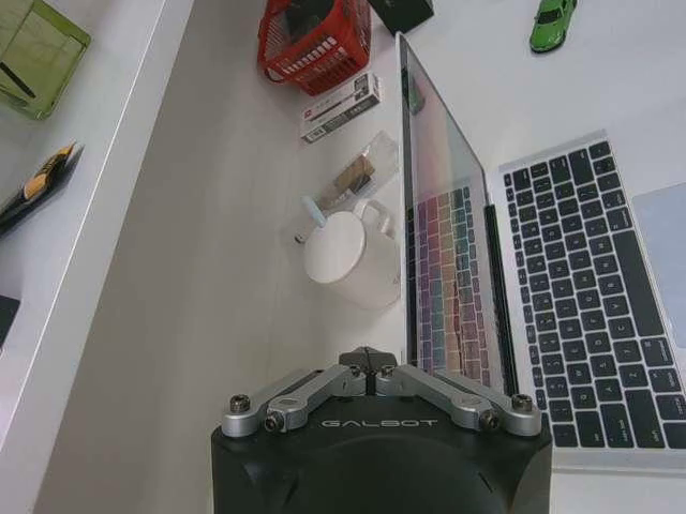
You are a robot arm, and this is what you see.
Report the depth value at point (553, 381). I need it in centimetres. Somewhere near 34.4 centimetres.
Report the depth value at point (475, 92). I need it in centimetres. Somewhere near 52.8 centimetres.
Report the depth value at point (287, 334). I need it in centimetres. Somewhere near 56.6 centimetres.
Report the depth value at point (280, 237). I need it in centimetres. Somewhere near 65.1 centimetres.
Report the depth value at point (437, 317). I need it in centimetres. Somewhere near 25.4 centimetres.
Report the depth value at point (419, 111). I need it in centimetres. Somewhere near 30.9 centimetres.
